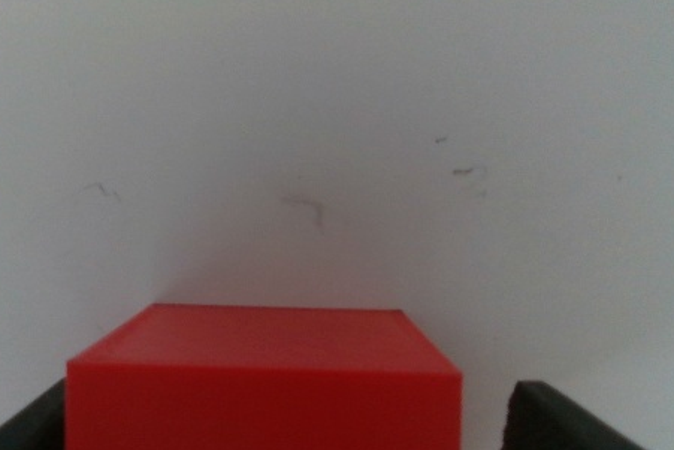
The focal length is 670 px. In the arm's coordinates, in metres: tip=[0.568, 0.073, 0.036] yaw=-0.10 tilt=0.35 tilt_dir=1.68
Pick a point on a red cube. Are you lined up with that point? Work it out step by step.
Red cube: at (253, 411)
Spot straight below the gripper: (302, 426)
Offset right in the image ≈ -0.006 m
Offset up in the image ≈ 0.009 m
Image right, in the arm's axes = (cos(yaw), sin(yaw)) = (cos(-0.10), sin(-0.10)) = (0.995, -0.100)
Image up, in the arm's axes = (-sin(yaw), cos(yaw)) = (0.100, 0.995)
Move = offset right × image right + offset up × image up = -0.006 × (0.995, -0.100) + 0.009 × (0.100, 0.995) = (-0.005, 0.010) m
Target = tip + move = (0.568, 0.073) + (-0.005, 0.010) = (0.563, 0.083) m
Distance to move = √((-0.005)² + 0.010²) = 0.011 m
Lined up (within 0.02 m)? 0.011 < 0.02, so yes
